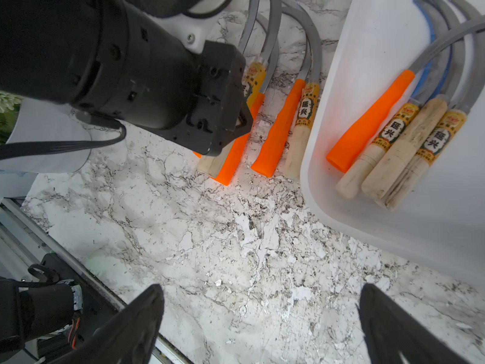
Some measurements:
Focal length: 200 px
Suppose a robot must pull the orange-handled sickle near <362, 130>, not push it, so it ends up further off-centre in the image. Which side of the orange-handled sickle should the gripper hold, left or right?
right

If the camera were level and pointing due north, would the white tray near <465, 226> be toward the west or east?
east

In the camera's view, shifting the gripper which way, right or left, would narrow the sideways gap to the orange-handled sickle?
right

